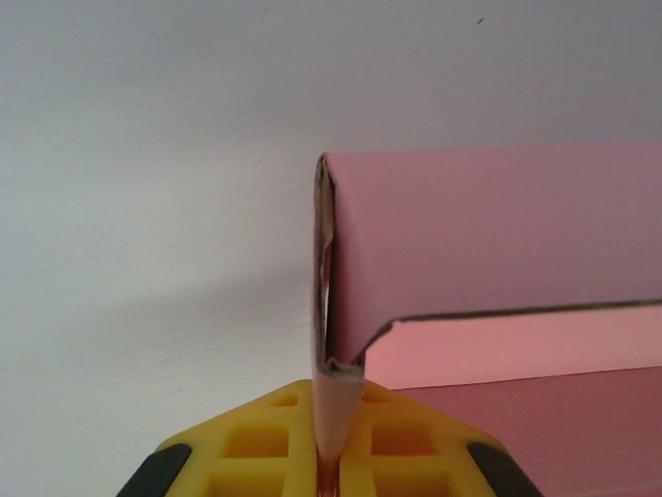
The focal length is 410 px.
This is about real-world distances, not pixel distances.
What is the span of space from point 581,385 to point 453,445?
126mm

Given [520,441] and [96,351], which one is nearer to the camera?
[520,441]

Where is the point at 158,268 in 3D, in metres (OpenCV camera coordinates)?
(-0.071, 0.008, 0.169)

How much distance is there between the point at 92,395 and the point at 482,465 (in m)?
0.203

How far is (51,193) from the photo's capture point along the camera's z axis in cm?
15.7

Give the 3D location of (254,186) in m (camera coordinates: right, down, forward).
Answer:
(-0.028, -0.023, 0.154)

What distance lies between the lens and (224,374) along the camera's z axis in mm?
192

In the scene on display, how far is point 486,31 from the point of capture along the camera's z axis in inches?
5.15

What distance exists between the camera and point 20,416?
207 millimetres

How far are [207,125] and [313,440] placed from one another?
117 mm

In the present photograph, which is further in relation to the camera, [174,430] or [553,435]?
[174,430]

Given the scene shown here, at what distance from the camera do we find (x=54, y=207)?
0.522ft

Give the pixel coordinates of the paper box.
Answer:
(497,229)

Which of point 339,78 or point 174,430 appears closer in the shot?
point 339,78

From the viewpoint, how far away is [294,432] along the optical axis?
2.66 inches

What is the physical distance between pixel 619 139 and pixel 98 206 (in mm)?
196

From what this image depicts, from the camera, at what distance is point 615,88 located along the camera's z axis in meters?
0.137

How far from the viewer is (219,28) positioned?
132mm
